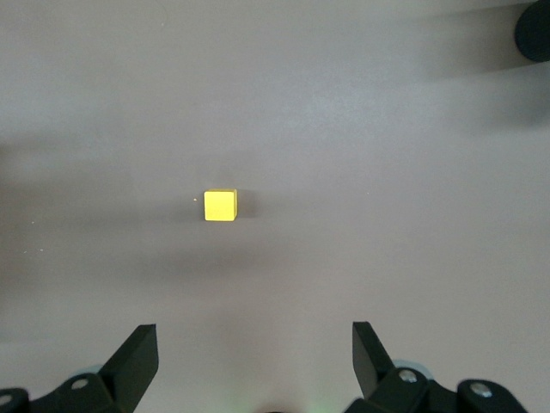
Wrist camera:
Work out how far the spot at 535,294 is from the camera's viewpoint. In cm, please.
roughly 61.3 cm
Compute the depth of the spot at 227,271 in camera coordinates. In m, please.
roughly 0.625 m
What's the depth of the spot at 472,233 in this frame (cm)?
roughly 59.6 cm
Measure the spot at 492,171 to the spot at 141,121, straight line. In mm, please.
roughly 620 mm
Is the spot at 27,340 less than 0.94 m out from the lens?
yes
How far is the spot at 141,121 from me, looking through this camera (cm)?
roughly 57.9 cm
